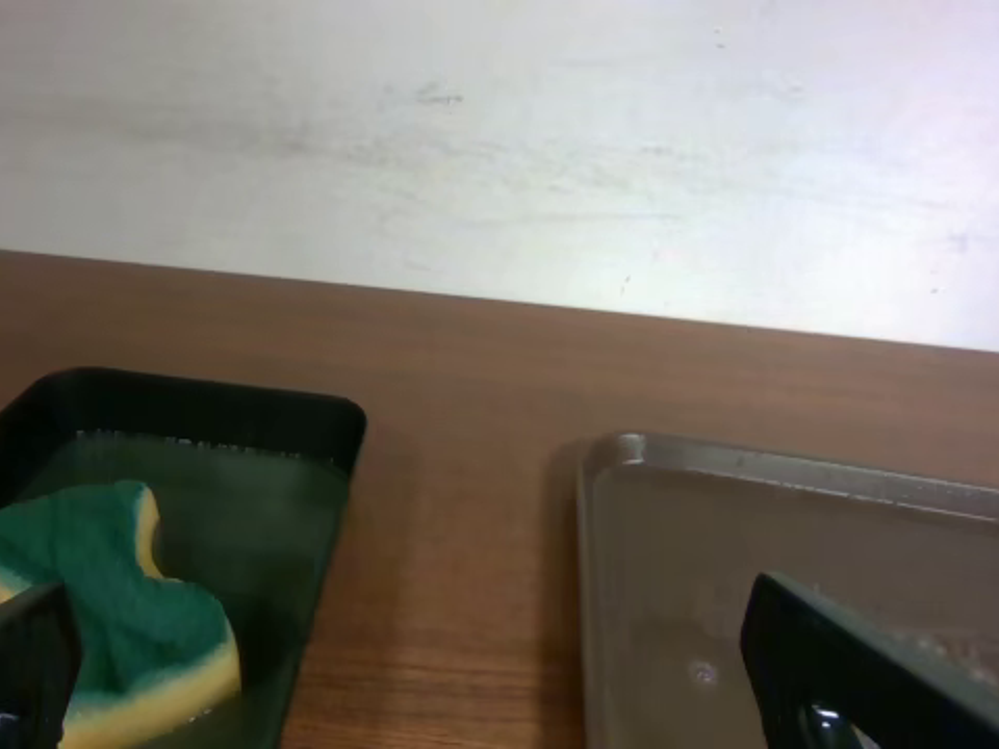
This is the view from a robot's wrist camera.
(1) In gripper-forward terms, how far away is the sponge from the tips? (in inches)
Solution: 6.2 in
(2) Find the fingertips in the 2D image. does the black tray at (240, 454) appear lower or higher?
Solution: higher
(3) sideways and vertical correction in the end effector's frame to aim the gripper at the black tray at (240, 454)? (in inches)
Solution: 4.0 in to the left and 5.7 in down
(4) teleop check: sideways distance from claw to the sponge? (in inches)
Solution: 5.7 in to the left
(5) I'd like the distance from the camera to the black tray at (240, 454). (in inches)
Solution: 15.6 in
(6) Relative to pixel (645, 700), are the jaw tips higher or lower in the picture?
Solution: higher
